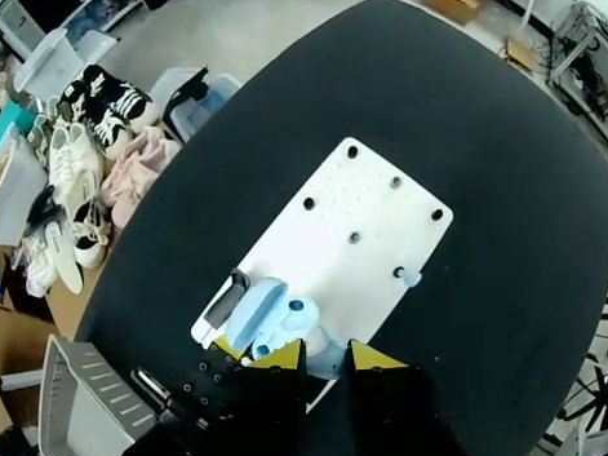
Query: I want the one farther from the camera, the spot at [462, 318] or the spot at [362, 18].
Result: The spot at [362, 18].
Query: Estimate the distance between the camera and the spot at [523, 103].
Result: Roughly 32.2cm.
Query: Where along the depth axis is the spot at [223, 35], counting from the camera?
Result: Roughly 142.6cm.
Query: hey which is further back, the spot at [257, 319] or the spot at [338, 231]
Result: The spot at [338, 231].
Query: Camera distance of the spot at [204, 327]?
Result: Roughly 27.8cm.
